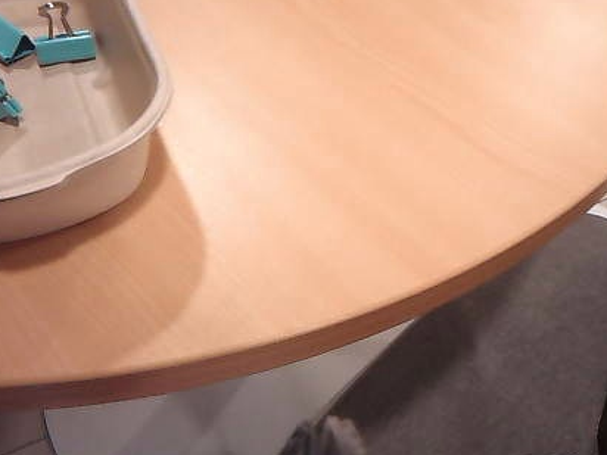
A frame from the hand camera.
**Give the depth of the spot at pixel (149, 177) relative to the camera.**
11.7 in

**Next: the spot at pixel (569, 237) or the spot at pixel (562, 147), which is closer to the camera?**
The spot at pixel (562, 147)

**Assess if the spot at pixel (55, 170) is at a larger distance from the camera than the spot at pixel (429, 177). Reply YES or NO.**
NO

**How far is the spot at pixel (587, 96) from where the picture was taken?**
13.0 in

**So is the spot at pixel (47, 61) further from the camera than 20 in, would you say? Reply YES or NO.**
NO

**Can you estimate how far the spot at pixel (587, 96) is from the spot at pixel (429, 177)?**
4.1 in

